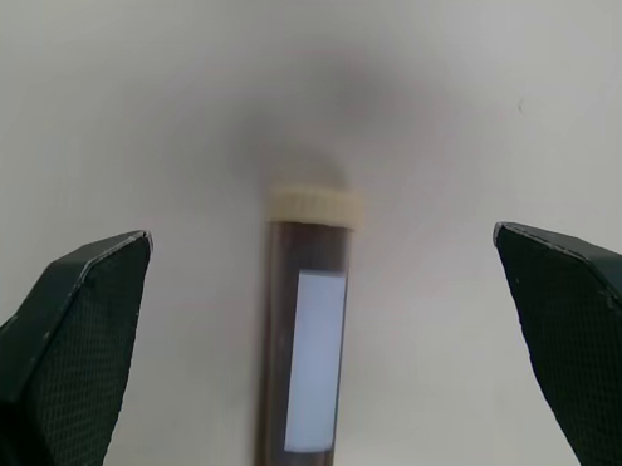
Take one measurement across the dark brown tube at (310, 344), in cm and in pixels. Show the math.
True span: about 2.3 cm
Opposite edges: (269, 340), (340, 347)
Span in the image = sqrt((340 - 269)^2 + (347 - 340)^2) = 71 px
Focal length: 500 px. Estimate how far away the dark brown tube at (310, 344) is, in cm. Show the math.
Depth = focal length * true span / span in the image = 500 * 2.3 / 71 = 16.2 cm
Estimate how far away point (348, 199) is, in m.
0.164
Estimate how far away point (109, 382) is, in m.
0.077
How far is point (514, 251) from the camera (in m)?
0.093
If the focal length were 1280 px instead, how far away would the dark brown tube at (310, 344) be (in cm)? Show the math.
Depth = focal length * true span / span in the image = 1280 * 2.3 / 71 = 41.5 cm
